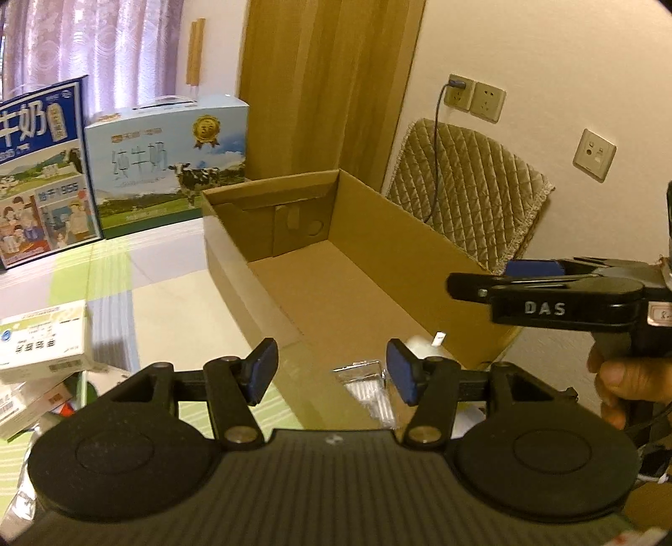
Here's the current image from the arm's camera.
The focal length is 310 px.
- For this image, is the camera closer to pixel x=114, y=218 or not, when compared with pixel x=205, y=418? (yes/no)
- no
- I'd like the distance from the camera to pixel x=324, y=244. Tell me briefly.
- Pixel x=324, y=244 has a depth from the camera of 519 mm.
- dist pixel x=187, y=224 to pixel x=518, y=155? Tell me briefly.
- As the crow flies, pixel x=187, y=224 to pixel x=518, y=155 is 724 mm.
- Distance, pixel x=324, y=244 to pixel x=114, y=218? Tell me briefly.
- The straight-line distance between pixel x=324, y=244 and pixel x=114, y=218 is 367 mm.
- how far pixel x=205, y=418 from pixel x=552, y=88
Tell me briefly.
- The 3D distance between pixel x=205, y=418 and pixel x=552, y=88 comes to 844 mm.
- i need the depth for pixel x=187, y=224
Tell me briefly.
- From where the picture was taken, pixel x=187, y=224 is about 508 mm away.
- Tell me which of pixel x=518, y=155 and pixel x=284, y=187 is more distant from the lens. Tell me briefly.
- Comparing how far pixel x=518, y=155 and pixel x=284, y=187 are from the camera, the farther is pixel x=518, y=155.
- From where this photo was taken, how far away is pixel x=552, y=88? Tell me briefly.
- From the viewpoint of this photo, pixel x=552, y=88 is 475 mm away.
